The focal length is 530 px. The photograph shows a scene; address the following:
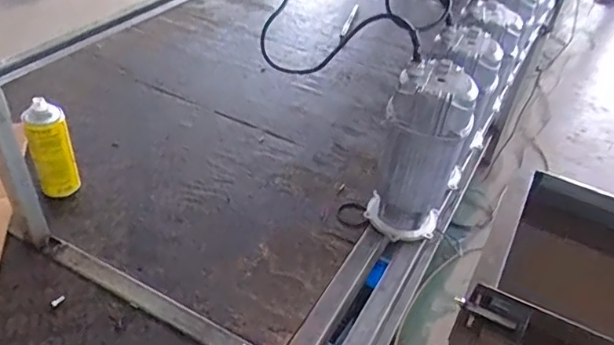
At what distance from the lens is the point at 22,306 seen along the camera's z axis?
2.614 feet

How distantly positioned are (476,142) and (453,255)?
0.905 m

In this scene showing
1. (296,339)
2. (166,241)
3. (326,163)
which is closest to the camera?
(296,339)

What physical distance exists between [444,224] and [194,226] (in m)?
1.341

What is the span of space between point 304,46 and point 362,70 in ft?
0.702

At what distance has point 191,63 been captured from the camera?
1.469m

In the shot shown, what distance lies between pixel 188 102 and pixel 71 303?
0.620m

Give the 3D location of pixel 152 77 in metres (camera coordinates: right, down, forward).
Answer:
(-0.411, -0.254, 1.420)

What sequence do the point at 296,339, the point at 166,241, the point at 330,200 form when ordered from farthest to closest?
the point at 330,200, the point at 166,241, the point at 296,339

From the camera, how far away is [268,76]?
140.4 cm

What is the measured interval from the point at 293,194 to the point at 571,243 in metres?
0.602

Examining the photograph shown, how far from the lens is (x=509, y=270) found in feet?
3.842

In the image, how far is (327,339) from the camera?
82.0cm

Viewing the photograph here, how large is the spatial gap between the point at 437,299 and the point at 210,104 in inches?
43.26

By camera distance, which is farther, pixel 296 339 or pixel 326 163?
pixel 326 163

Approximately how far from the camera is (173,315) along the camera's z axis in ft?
2.630

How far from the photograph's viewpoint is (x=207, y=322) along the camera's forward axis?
0.793 meters

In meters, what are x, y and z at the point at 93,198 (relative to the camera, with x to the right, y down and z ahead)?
(-0.402, 0.049, 1.001)

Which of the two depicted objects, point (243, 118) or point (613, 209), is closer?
point (613, 209)

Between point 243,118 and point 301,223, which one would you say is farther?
point 243,118

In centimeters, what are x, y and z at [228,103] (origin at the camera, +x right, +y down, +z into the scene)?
(-19.0, -16.9, 129.8)

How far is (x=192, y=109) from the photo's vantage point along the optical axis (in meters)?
1.269

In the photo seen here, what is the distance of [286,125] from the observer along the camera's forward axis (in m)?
1.245
